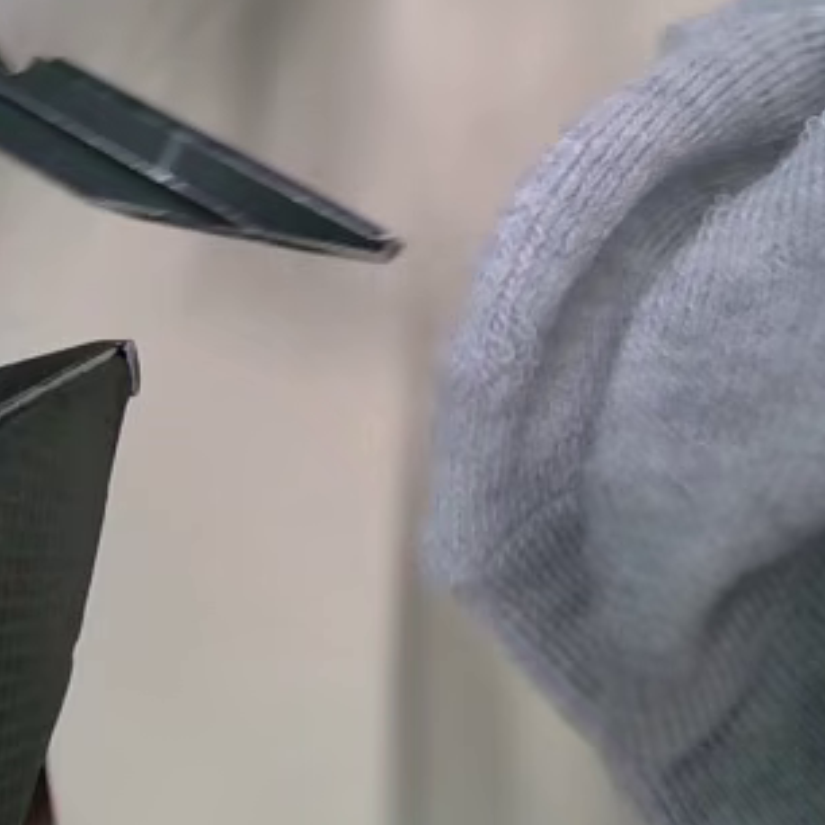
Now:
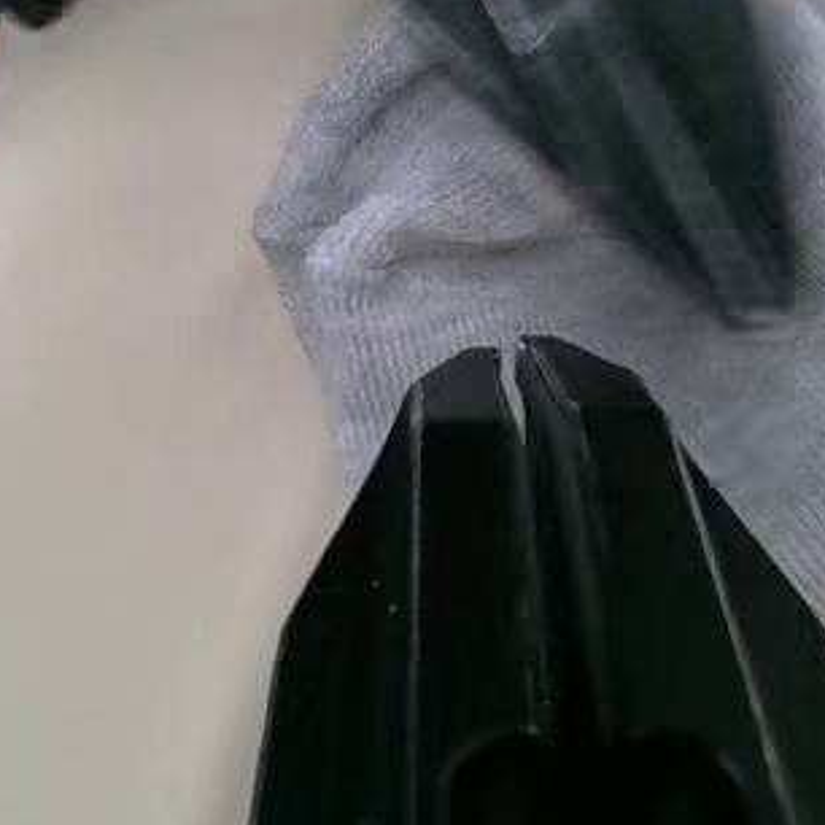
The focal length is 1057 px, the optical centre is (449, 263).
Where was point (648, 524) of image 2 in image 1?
on the gripper
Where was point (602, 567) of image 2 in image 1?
on the gripper
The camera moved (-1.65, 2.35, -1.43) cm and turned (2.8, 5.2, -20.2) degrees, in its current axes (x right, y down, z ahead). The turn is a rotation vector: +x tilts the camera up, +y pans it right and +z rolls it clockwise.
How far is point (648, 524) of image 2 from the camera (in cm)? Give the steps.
Same point in image 1: it moves with the camera, so can't triangulate
Depth ~ 6.7 cm
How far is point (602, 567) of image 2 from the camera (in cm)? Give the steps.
Same point in image 1: it moves with the camera, so can't triangulate
Depth ~ 6.4 cm
